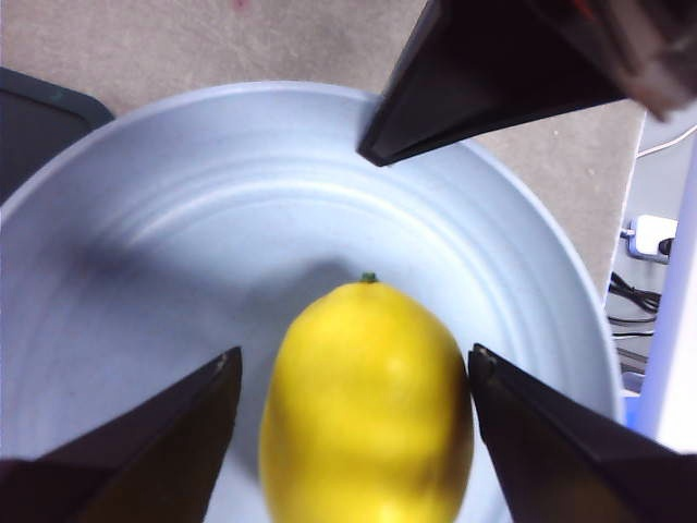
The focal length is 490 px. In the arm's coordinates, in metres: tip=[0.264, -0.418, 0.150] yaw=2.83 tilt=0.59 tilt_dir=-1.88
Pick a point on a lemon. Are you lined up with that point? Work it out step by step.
Lemon: at (366, 438)
Spot straight below the gripper: (356, 362)
Error right in the image ~ 0.003 m
Error up in the image ~ -0.018 m
Image right, in the arm's axes = (cos(yaw), sin(yaw)) = (cos(2.83), sin(2.83)) = (-0.952, 0.307)
Image up, in the arm's axes = (-sin(yaw), cos(yaw)) = (-0.307, -0.952)
Move = error right * image right + error up * image up = 0.003 * (-0.952, 0.307) + (-0.018) * (-0.307, -0.952) = (0.003, 0.018) m
Goal = tip + move = (0.264, -0.418) + (0.003, 0.018) = (0.267, -0.400) m
Distance to move = sqrt(0.003**2 + 0.018**2) = 0.018 m
Lined up (within 0.02 m)? 0.018 < 0.02, so yes
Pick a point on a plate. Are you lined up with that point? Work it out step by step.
Plate: at (170, 242)
Spot straight below the gripper: (356, 362)
Error right in the image ~ -0.068 m
Error up in the image ~ 0.044 m
Image right, in the arm's axes = (cos(yaw), sin(yaw)) = (cos(2.83), sin(2.83)) = (-0.952, 0.307)
Image up, in the arm's axes = (-sin(yaw), cos(yaw)) = (-0.307, -0.952)
Move = error right * image right + error up * image up = -0.068 * (-0.952, 0.307) + 0.044 * (-0.307, -0.952) = (0.051, -0.063) m
Goal = tip + move = (0.264, -0.418) + (0.051, -0.063) = (0.315, -0.481) m
Distance to move = sqrt(0.051**2 + (-0.063)**2) = 0.081 m
Lined up (within 0.02 m)? 0.081 >= 0.02, so no
